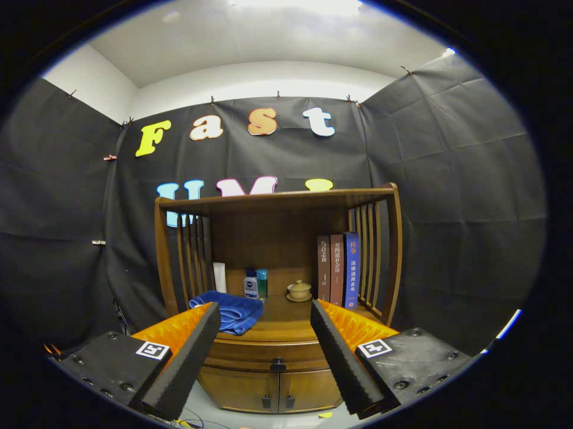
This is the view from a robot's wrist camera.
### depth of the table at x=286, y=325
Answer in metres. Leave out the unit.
0.438

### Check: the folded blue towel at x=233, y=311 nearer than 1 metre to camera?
yes

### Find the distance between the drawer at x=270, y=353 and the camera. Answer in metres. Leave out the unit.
0.353

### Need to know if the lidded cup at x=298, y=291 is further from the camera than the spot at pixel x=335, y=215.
no

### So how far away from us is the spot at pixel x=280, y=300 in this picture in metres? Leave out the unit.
0.630

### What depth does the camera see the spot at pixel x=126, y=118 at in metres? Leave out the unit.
1.142

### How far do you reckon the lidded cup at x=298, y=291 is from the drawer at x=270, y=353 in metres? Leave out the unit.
0.272

